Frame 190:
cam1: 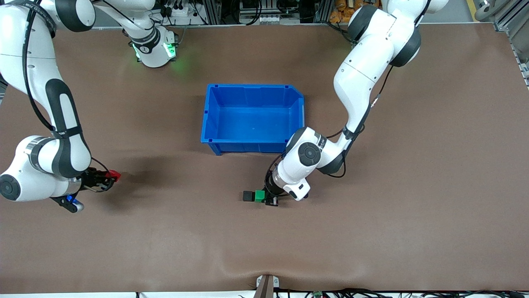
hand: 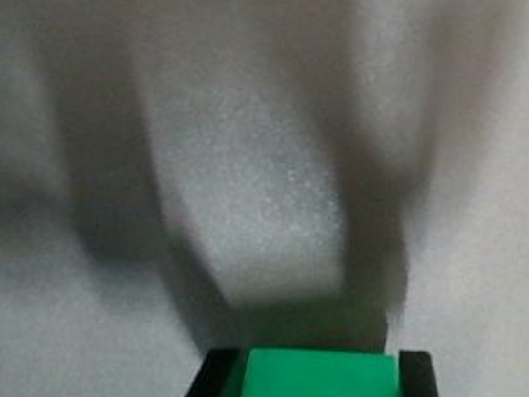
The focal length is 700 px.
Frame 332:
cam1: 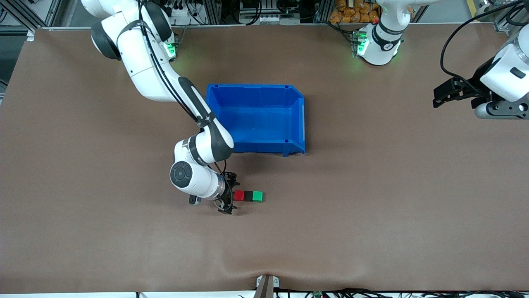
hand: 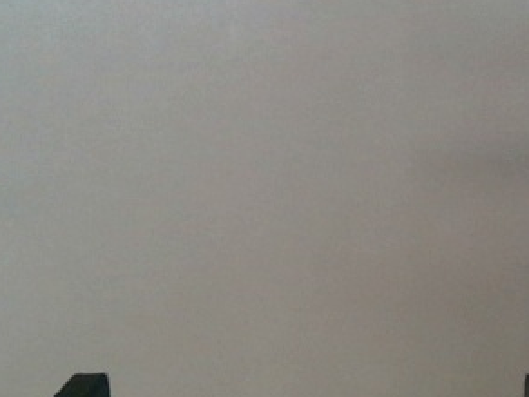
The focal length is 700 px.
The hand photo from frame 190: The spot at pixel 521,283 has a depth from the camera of 6.6 inches.
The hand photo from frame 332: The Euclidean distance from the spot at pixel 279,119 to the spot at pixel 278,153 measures 1.2 inches.
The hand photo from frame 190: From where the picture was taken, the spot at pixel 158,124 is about 5.4 inches away.
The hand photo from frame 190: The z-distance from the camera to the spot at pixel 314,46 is 5.1 inches.
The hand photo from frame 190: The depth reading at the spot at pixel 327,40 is 5.1 inches.
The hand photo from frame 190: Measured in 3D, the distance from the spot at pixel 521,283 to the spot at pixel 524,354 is 1.1 inches.
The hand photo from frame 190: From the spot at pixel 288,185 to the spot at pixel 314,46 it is 1.3 inches.
